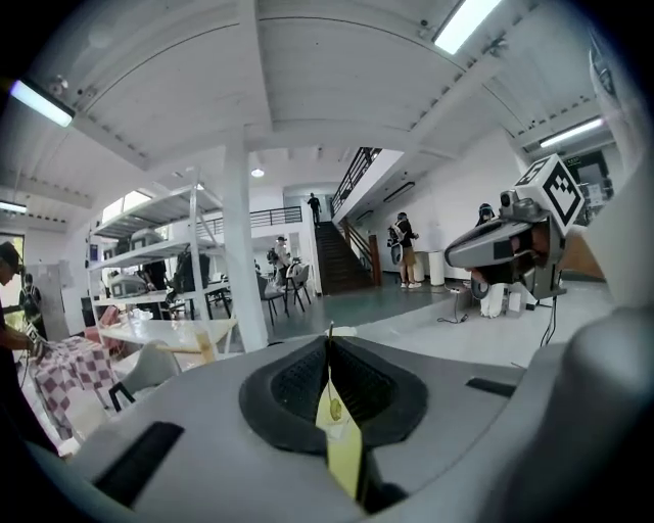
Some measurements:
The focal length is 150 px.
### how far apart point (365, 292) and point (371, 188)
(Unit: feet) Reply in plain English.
Roughly 7.9 feet.

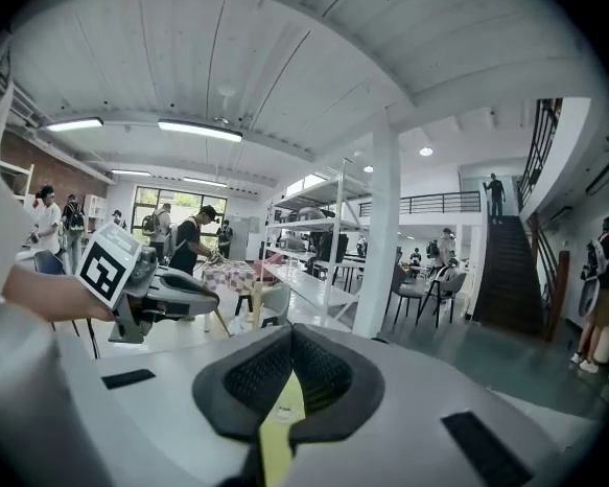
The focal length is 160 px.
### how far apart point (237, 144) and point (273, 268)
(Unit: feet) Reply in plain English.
Roughly 8.0 feet.

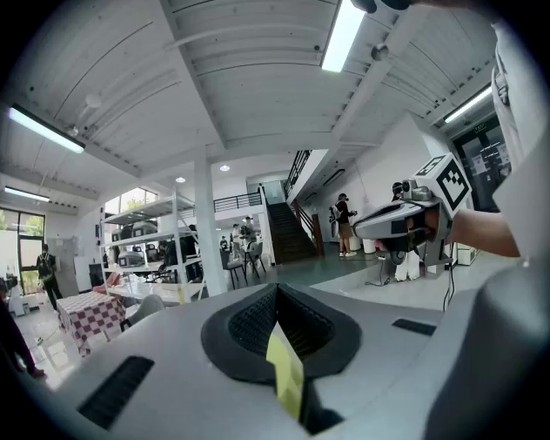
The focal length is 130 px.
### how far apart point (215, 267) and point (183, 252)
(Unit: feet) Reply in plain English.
Roughly 1.7 feet.

